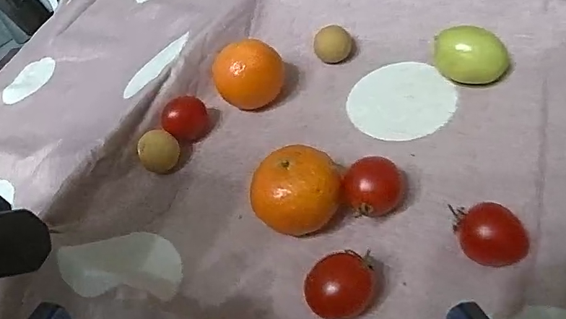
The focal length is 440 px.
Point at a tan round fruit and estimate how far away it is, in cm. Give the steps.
Pixel: (159, 153)
Edge pixels: (142, 135), (174, 167)
Size in the image = sqrt((174 - 142)**2 + (167 - 135)**2) = 45 px
Physical size ~ 2.8 cm
Depth = focal length * physical size / size in the image = 440 * 2.8 / 45 = 27.4 cm
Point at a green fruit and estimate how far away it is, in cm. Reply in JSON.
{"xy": [468, 55], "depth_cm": 23.1}
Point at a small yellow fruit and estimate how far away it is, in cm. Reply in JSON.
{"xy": [332, 42], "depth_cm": 28.6}
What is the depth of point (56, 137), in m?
0.333
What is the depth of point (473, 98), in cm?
24.0
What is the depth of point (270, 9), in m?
0.338
